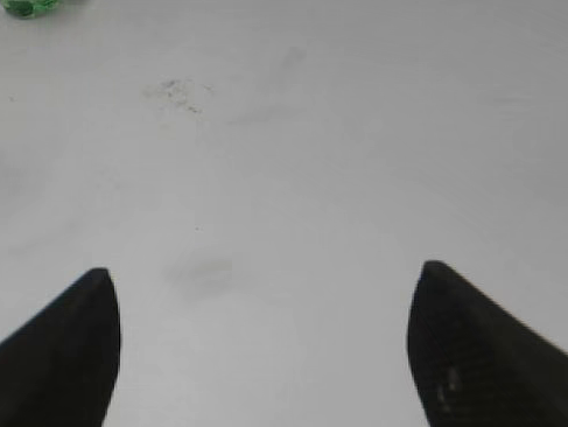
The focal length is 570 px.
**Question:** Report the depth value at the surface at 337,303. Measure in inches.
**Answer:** 14.2 inches

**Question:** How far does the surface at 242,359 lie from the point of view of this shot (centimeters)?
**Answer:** 34.4 centimeters

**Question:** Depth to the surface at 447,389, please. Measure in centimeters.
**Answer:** 10.6 centimeters

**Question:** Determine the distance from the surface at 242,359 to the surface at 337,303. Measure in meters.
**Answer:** 0.068 meters

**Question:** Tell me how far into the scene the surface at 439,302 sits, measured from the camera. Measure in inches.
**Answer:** 4.2 inches

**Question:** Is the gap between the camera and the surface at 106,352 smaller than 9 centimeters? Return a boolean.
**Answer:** False

